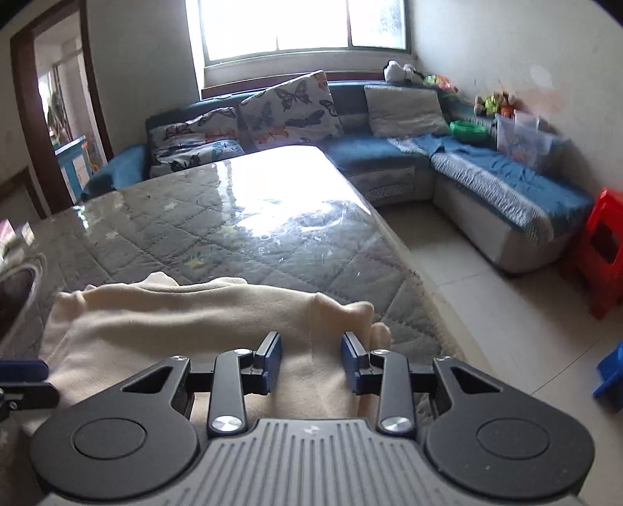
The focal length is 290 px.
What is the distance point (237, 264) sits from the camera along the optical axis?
265 mm

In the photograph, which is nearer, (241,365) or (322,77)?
(241,365)

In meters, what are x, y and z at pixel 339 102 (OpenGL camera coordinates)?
(0.184, 1.182, -1.805)

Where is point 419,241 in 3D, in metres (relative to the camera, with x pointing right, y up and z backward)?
(0.546, 0.145, -1.410)

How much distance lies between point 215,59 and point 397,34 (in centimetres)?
185.3

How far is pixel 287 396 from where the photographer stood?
0.128 metres

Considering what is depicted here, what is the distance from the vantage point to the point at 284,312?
0.538 ft

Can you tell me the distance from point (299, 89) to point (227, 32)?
127.7cm

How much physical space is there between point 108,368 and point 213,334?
8.7 cm

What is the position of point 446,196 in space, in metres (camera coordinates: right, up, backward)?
(0.736, 0.408, -1.454)

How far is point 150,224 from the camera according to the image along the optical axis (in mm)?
353

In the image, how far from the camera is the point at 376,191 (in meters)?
1.531

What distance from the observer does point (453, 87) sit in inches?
72.17

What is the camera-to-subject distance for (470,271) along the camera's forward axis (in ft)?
3.957

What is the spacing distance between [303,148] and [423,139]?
143.3 cm

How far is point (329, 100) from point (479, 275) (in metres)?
1.437

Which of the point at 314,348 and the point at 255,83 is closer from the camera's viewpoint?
the point at 314,348

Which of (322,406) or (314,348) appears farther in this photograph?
(314,348)

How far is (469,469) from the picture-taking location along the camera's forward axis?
3.9 cm

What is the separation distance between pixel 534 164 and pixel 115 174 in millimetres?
2275

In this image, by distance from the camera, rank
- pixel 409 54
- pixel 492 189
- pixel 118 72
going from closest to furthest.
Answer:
pixel 492 189 < pixel 118 72 < pixel 409 54

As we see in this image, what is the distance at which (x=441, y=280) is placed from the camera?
3.896ft

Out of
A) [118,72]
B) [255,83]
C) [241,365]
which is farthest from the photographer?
[255,83]
